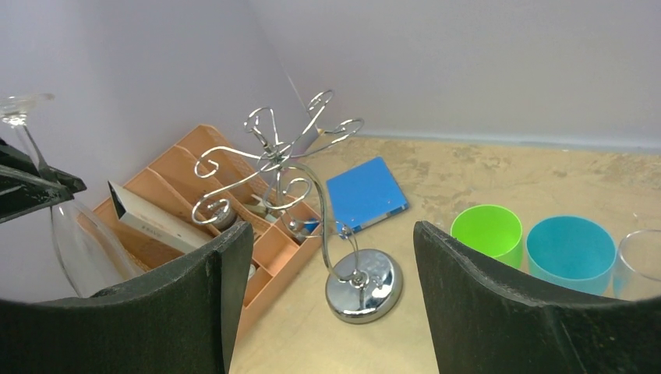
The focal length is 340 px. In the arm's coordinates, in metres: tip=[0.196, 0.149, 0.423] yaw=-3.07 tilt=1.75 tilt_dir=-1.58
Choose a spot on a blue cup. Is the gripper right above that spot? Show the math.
Blue cup: at (572, 249)
Spot straight below the gripper: below the picture
Error right in the picture ≈ 0.174 m
Error up in the picture ≈ 0.154 m
Picture right, in the arm's axes = (cos(yaw), sin(yaw)) = (cos(-3.07), sin(-3.07)) = (-0.997, -0.072)
Picture up, in the arm's axes = (-sin(yaw), cos(yaw)) = (0.072, -0.997)
Move = error right × picture right + error up × picture up = 0.174 × (-0.997, -0.072) + 0.154 × (0.072, -0.997) = (-0.162, -0.166) m
New position = tip + move = (0.196, 0.149) + (-0.162, -0.166) = (0.034, -0.017) m
Length of the move = √((-0.162)² + (-0.166)²) = 0.232 m
Lined up (within 0.02 m)? 0.232 ≥ 0.02, so no
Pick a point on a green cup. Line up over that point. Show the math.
Green cup: at (487, 227)
Spot straight below the gripper: below the picture
Error right in the picture ≈ 0.096 m
Error up in the picture ≈ 0.208 m
Picture right, in the arm's axes = (cos(yaw), sin(yaw)) = (cos(-3.07), sin(-3.07)) = (-0.997, -0.072)
Picture up, in the arm's axes = (-sin(yaw), cos(yaw)) = (0.072, -0.997)
Move = error right × picture right + error up × picture up = 0.096 × (-0.997, -0.072) + 0.208 × (0.072, -0.997) = (-0.081, -0.214) m
New position = tip + move = (0.196, 0.149) + (-0.081, -0.214) = (0.115, -0.065) m
Length of the move = √((-0.081)² + (-0.214)²) = 0.229 m
Already lined up (within 0.02 m)? 0.229 ≥ 0.02, so no
